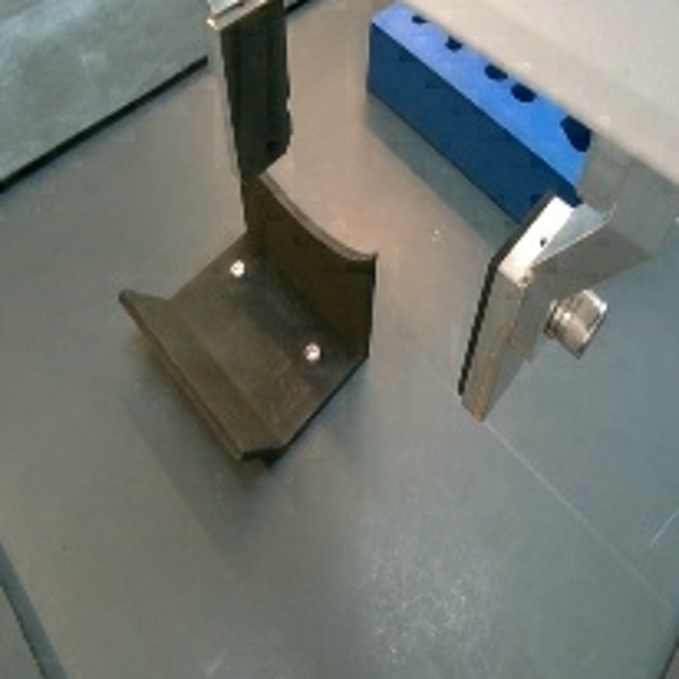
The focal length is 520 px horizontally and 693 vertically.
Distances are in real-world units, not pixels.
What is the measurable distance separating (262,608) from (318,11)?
1.472 feet

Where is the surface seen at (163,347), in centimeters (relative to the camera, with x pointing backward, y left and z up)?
(-30.1, 10.4, -0.4)

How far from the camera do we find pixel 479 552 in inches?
11.34

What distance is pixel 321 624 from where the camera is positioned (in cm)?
26.9

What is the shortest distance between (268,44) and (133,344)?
242mm

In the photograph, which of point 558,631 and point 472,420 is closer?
point 558,631

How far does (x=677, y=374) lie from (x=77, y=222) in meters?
0.442

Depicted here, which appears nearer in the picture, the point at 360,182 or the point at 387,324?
the point at 387,324

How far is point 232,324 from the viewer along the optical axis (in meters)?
0.347

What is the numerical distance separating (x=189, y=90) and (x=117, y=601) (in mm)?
342

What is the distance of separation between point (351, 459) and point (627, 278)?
23.5 cm

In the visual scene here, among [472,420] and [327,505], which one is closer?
[327,505]

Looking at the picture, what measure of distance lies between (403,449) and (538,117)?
8.49 inches

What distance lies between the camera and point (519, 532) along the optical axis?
0.293 metres

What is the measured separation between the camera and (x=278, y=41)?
5.93 inches

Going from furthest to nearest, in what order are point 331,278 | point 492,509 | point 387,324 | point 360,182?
point 360,182 → point 387,324 → point 331,278 → point 492,509

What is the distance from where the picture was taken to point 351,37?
0.515 meters

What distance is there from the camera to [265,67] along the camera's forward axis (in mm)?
152

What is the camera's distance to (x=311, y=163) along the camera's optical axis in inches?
16.96

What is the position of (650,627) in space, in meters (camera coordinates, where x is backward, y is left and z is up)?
(-0.271, -0.166, -0.116)

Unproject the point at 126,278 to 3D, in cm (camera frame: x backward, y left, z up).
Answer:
(-37.3, 15.5, 3.3)

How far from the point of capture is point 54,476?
0.997 feet

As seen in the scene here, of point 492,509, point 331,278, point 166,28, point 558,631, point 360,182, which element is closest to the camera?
point 558,631
